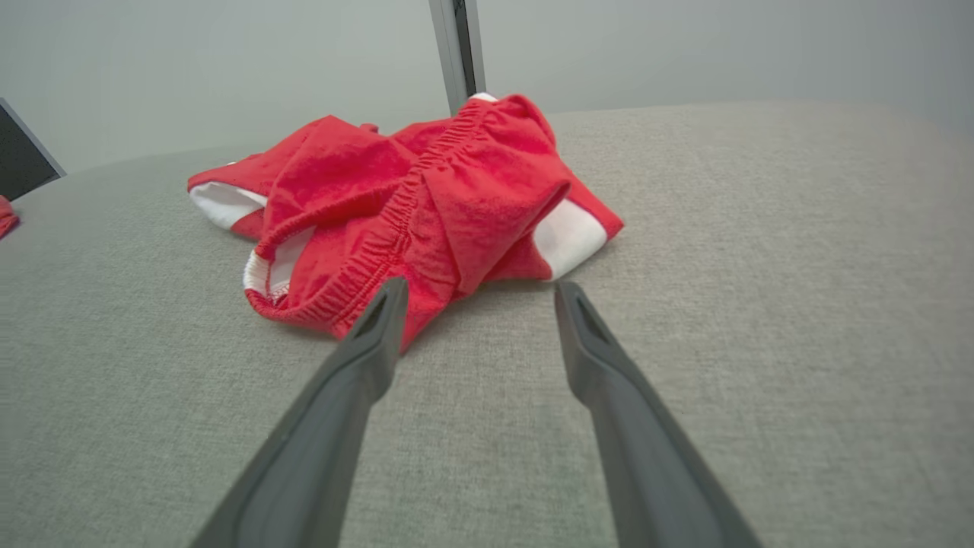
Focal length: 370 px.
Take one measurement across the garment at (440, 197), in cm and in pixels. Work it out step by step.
Physical span ≈ 16.5 cm
Edge pixels: (244, 287), (554, 145)
Apparent span = √((554 − 244)² + (287 − 145)²) = 341 px
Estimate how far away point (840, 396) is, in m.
0.130
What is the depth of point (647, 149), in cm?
27.7
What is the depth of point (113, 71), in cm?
68.2
